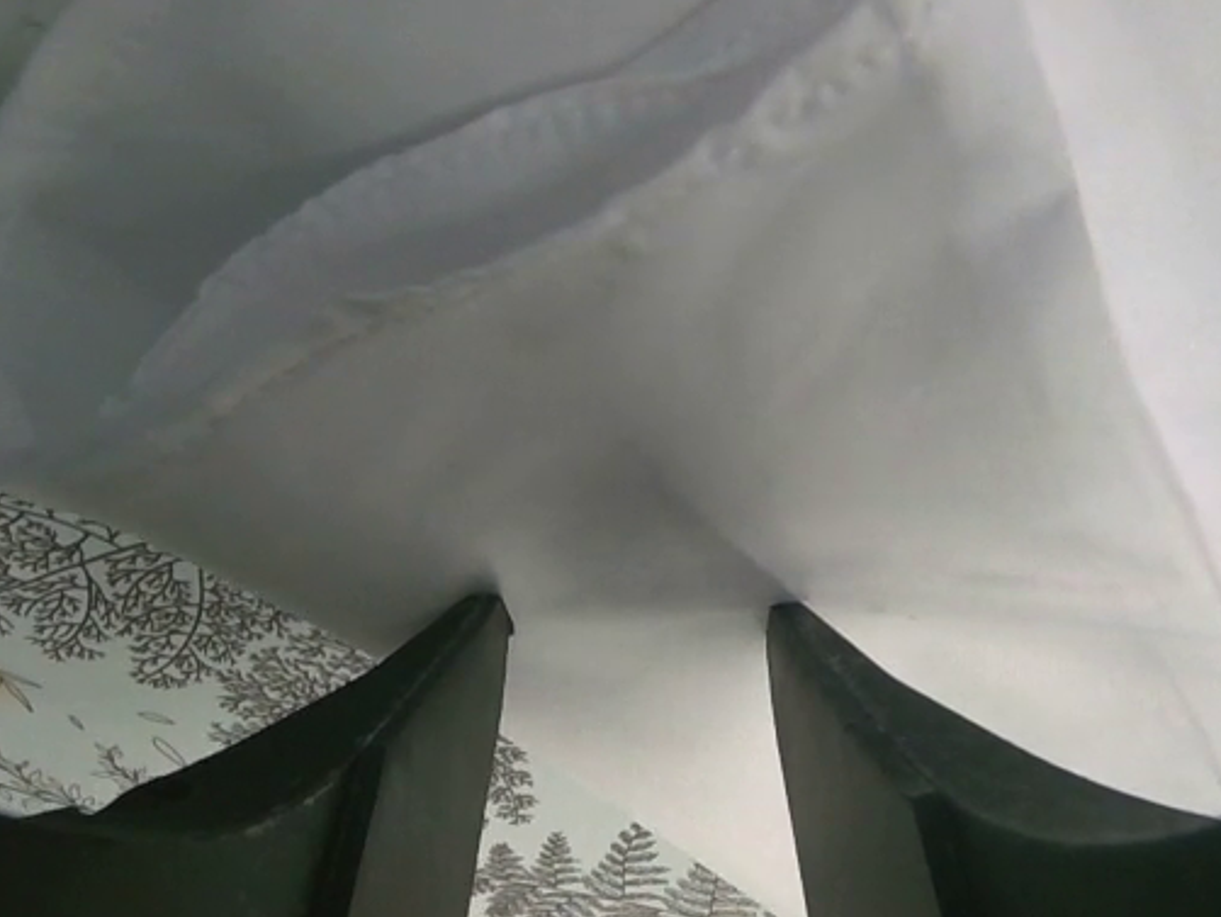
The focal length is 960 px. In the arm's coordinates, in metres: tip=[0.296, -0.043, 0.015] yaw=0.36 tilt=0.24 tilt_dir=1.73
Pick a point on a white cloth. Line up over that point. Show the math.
White cloth: at (623, 268)
Going straight down, the gripper lands at: (631, 617)
Offset right in the picture ~ 0.000 m
Offset up in the picture ~ 0.059 m
Picture right, in the arm's axes = (cos(yaw), sin(yaw)) = (cos(0.36), sin(0.36)) = (0.936, 0.352)
Picture up, in the arm's axes = (-sin(yaw), cos(yaw)) = (-0.352, 0.936)
Move = offset right * picture right + offset up * picture up = 0.000 * (0.936, 0.352) + 0.059 * (-0.352, 0.936) = (-0.021, 0.055) m
New position = tip + move = (0.296, -0.043) + (-0.021, 0.055) = (0.275, 0.012) m
Length of the move = sqrt((-0.021)**2 + 0.055**2) = 0.059 m
Lined up before moving (within 0.02 m)? 0.059 >= 0.02, so no
